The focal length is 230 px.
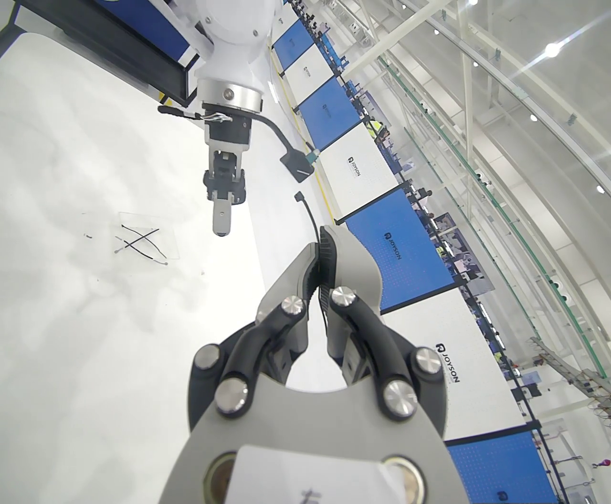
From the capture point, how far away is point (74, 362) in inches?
10.74

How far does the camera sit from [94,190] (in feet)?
1.277

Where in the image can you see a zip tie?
[300, 197]

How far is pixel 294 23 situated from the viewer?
5.325 metres

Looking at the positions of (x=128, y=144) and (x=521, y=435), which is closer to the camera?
(x=128, y=144)

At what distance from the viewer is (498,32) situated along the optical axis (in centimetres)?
357.6

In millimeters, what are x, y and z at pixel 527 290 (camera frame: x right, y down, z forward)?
(4036, 858, 4153)

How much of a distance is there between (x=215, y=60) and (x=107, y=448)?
48.4 cm

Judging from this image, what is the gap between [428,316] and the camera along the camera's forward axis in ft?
8.820

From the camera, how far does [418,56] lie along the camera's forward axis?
5.113m

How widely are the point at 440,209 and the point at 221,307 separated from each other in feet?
18.079

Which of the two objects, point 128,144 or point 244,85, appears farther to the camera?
point 128,144

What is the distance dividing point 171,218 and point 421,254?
2.974 meters

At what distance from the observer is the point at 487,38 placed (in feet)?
12.117

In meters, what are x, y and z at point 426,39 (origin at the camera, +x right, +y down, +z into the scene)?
(2.577, -4.640, 4.878)

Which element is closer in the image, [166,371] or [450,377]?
[166,371]

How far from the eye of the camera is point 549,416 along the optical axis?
355.2cm

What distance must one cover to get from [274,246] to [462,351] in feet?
7.470
